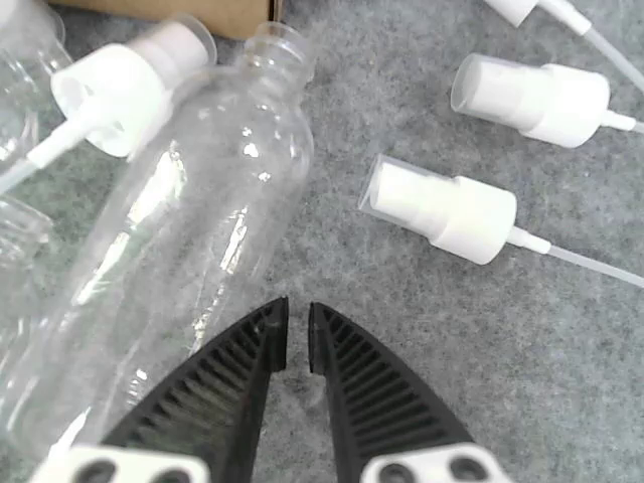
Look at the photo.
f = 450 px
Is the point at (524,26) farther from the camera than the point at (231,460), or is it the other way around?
point at (524,26)
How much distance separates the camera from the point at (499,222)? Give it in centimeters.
12.7
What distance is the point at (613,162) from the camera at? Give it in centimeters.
15.9
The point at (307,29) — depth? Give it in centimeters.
14.9
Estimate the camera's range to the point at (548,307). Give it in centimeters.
15.1
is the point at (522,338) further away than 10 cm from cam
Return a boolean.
True
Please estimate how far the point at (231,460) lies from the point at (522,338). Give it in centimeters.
10.6
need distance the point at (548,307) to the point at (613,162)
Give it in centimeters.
5.6
